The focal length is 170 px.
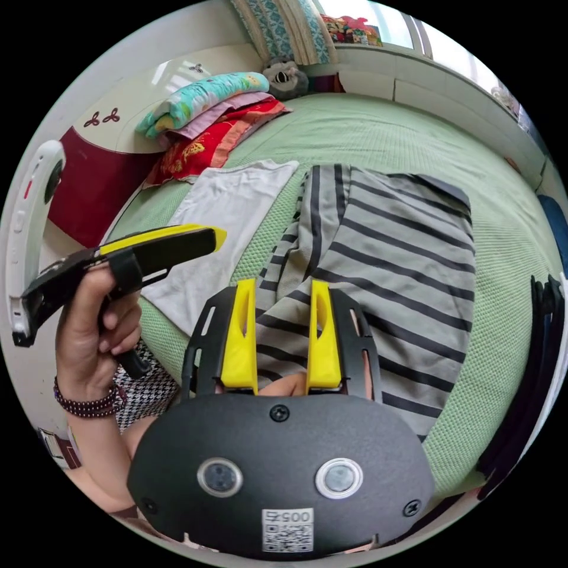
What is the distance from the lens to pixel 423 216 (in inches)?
6.70

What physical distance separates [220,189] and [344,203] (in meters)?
0.298

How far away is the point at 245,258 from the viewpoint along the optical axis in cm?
24.3

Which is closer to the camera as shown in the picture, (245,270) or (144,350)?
(245,270)

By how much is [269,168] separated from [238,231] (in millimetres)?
195

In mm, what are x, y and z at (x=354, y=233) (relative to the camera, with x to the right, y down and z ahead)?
(86, -68, 188)

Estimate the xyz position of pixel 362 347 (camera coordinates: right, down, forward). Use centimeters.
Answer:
(3.8, 2.9, 7.2)

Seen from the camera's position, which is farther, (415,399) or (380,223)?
(380,223)

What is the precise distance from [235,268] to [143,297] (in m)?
0.275

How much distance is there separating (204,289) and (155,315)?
0.521 feet

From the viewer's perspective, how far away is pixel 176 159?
1.367 feet

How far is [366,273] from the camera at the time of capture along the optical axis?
0.562 feet

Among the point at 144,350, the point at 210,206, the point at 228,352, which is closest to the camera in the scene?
the point at 228,352

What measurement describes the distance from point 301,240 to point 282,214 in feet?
0.269

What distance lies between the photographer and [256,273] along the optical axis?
9.24 inches

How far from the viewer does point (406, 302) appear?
0.492 feet

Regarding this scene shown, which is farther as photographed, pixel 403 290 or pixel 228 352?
pixel 403 290

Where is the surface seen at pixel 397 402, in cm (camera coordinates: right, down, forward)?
(12.0, 12.0, 12.5)

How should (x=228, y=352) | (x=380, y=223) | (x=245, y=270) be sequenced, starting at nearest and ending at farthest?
(x=228, y=352)
(x=380, y=223)
(x=245, y=270)

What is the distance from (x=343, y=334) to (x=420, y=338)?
13.0 cm

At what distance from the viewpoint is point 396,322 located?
14.2 centimetres

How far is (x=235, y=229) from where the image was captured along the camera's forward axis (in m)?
0.261

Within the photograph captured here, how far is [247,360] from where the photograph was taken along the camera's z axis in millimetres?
68
